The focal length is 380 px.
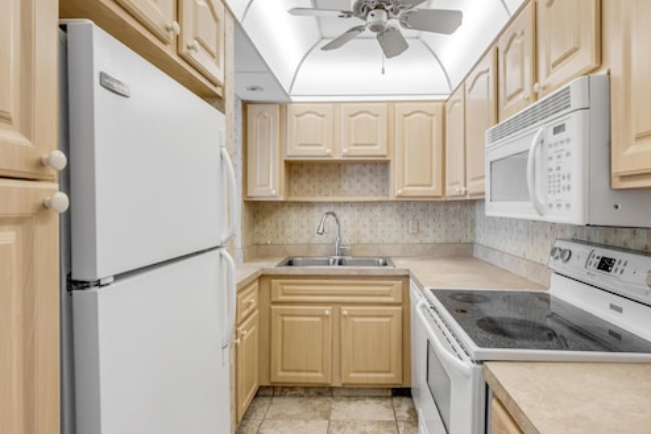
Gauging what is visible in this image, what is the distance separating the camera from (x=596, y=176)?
1.04m

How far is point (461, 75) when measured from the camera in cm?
263

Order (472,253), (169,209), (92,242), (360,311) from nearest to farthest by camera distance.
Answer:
1. (92,242)
2. (169,209)
3. (360,311)
4. (472,253)

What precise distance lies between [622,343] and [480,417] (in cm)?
49

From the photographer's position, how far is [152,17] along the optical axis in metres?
1.10

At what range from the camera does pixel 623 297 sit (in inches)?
48.9

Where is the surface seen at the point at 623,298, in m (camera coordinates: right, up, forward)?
(1.02, -0.28, 1.24)

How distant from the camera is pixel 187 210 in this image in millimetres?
1161

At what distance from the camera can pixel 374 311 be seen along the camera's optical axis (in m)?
2.64

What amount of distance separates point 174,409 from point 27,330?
1.81 ft

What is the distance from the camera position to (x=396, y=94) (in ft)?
9.86

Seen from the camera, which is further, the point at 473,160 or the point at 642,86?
the point at 473,160

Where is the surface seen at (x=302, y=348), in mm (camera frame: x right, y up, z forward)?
(-152, -913, 2685)

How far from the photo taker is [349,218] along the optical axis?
3.33m

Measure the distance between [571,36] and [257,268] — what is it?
2.15 meters

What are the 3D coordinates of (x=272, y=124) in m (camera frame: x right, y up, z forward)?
(-0.42, 0.74, 3.07)

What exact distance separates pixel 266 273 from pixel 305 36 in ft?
5.60

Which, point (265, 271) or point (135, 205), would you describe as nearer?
point (135, 205)

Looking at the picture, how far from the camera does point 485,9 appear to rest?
2035mm

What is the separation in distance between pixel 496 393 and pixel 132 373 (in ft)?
2.84

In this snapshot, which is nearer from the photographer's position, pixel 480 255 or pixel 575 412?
pixel 575 412

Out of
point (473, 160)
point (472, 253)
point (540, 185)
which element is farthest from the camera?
point (472, 253)

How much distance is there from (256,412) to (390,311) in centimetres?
109
